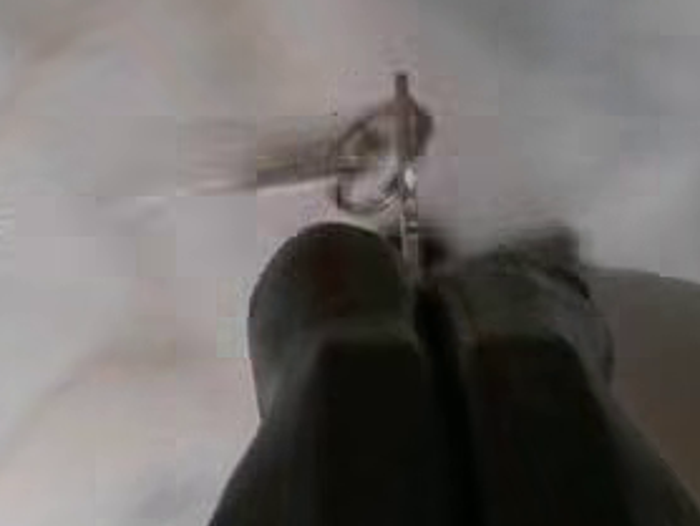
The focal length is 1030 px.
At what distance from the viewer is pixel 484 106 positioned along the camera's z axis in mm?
599

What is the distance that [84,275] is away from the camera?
59.8 cm

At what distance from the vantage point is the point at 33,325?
599 mm

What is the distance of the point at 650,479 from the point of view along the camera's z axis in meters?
0.065

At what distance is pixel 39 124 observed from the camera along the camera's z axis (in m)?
0.590

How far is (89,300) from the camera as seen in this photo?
0.599 meters

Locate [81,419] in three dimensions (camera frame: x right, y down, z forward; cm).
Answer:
(-15.7, 9.1, 60.3)

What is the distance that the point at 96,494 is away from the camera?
60.7 cm

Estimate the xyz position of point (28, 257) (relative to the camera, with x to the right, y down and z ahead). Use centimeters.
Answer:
(-18.7, -0.3, 59.6)

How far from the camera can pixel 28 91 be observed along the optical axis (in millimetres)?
589

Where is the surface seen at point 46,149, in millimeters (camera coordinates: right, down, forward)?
(-176, -66, 592)

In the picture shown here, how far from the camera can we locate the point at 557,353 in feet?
0.231
